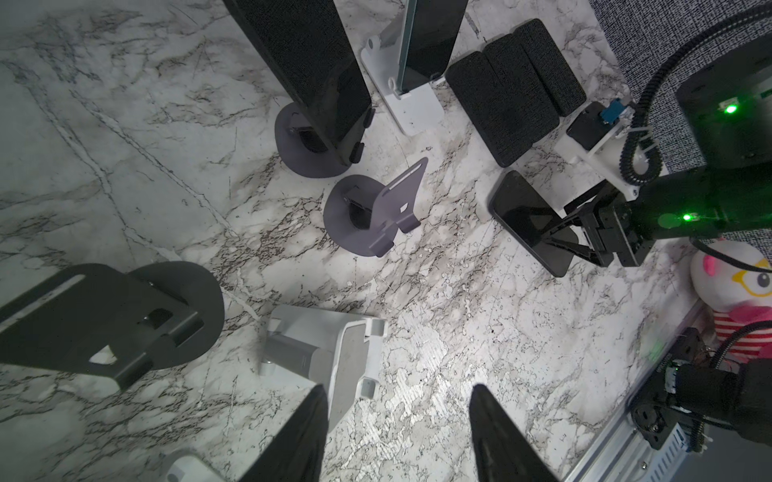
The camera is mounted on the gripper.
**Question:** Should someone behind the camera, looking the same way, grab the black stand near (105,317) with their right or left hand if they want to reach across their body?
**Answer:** Right.

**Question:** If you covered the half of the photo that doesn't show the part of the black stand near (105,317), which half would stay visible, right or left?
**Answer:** Left.

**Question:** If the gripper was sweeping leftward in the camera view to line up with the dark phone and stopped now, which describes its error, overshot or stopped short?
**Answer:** Stopped short.

